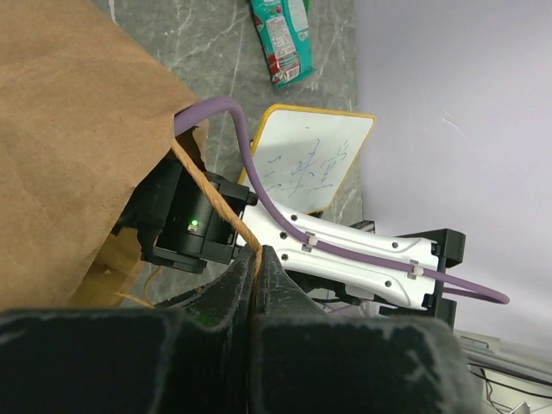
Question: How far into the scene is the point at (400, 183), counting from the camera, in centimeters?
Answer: ~86.3 centimeters

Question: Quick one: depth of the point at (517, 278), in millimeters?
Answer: ~730 millimeters

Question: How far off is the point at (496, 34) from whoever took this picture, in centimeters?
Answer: ~67.6 centimeters

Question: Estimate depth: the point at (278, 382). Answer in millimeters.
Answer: ~30 millimeters

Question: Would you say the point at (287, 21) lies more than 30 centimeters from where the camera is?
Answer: Yes

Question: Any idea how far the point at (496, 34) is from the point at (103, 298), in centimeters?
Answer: ~83.4 centimeters

